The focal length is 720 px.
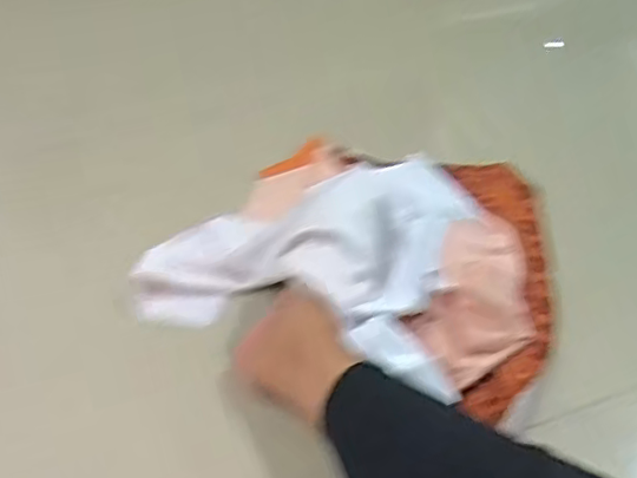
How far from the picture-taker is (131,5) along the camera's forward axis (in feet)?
4.699

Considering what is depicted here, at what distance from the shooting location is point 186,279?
79.5 cm

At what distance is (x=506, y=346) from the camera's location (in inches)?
27.76

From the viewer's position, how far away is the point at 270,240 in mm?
777

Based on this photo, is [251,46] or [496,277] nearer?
[496,277]

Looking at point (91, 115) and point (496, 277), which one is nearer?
point (496, 277)

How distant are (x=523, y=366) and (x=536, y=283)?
4.30 inches

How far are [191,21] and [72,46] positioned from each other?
22.6cm

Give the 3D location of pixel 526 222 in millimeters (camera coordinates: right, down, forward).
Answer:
(253, -20, 852)

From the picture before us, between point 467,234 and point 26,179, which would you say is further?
point 26,179

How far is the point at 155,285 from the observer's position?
0.791 m

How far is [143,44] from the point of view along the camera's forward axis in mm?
1425

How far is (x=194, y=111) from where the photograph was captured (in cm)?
143.4

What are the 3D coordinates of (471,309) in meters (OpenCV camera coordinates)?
(0.159, 0.074, 0.733)

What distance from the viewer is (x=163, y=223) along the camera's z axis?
1.478 m

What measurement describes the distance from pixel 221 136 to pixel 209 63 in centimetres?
14.0

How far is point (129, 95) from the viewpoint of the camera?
144.7 centimetres

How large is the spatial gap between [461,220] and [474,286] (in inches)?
4.40

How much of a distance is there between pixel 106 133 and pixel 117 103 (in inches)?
2.50

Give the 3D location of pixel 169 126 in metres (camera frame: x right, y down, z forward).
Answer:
(-0.287, -0.218, 1.443)

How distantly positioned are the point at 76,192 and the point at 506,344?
102.3 cm
